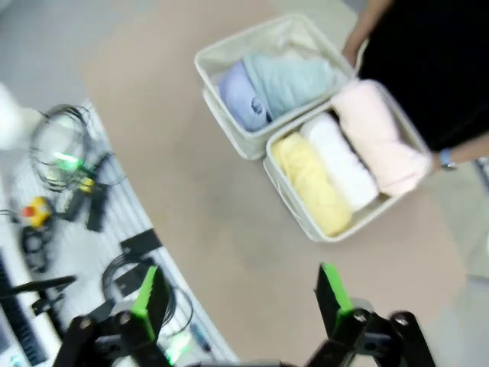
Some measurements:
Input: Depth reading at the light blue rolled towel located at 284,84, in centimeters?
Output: 51.4 cm
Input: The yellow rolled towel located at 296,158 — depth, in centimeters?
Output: 53.0 cm
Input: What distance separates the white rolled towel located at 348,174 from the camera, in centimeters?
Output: 52.4 cm
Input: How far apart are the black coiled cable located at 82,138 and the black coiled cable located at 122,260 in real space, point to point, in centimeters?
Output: 41.0 cm
